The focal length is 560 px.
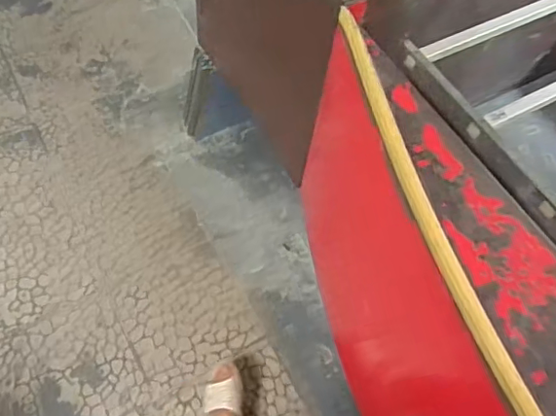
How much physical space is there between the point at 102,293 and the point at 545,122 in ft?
3.719

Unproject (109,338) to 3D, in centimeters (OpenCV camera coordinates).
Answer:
(-42.2, 32.0, 140.2)

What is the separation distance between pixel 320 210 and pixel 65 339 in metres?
0.811

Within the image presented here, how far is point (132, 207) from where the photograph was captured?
1582 mm

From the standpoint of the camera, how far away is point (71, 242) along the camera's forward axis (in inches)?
59.52

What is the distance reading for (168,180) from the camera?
1.624 m

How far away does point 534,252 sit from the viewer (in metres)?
0.525

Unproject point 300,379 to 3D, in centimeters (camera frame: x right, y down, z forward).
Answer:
(5.1, 41.6, 141.6)

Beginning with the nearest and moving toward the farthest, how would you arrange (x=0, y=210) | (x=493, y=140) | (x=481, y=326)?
1. (x=481, y=326)
2. (x=493, y=140)
3. (x=0, y=210)

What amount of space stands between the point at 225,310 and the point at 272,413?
26.8 centimetres

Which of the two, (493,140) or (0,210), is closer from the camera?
(493,140)

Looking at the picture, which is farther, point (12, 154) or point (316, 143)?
point (12, 154)

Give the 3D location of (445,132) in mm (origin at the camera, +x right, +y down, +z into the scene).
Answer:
(174, -81, 586)

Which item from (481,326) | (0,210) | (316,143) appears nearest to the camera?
(481,326)

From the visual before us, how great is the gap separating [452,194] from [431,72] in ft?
0.556

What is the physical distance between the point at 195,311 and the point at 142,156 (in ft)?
1.646

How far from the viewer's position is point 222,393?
1219mm

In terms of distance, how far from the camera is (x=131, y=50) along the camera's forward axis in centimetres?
191.2

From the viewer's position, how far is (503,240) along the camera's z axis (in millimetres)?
527

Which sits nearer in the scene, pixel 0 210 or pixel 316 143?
pixel 316 143

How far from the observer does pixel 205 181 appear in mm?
1623

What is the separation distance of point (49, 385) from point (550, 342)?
46.61 inches

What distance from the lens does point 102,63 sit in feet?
6.077
